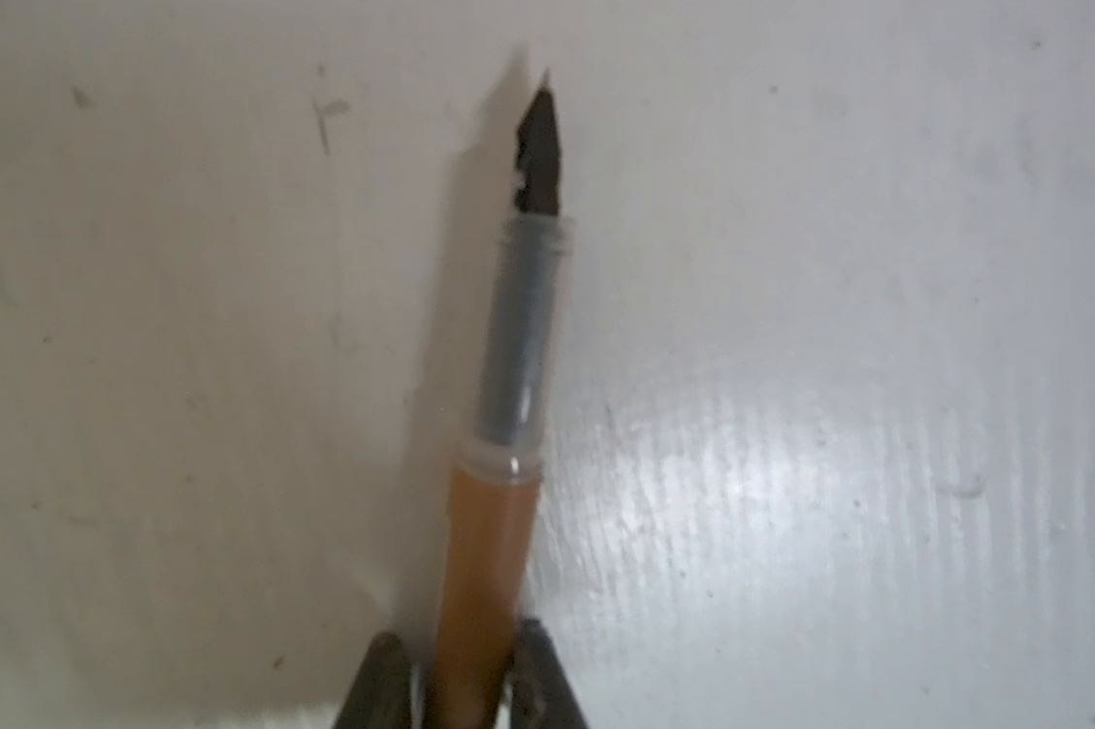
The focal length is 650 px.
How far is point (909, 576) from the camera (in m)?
0.10
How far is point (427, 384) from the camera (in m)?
0.09
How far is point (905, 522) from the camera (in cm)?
9.8
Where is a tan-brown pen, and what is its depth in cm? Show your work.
Pixel: (500, 456)
Opposite edges: (451, 478), (538, 492)
Span in pixels = √((538 - 451)² + (492 - 478)²) = 88 px
Physical span ≈ 1.2 cm
Depth = focal length × physical span / span in pixels = 650 × 1.2 / 88 = 8.9 cm
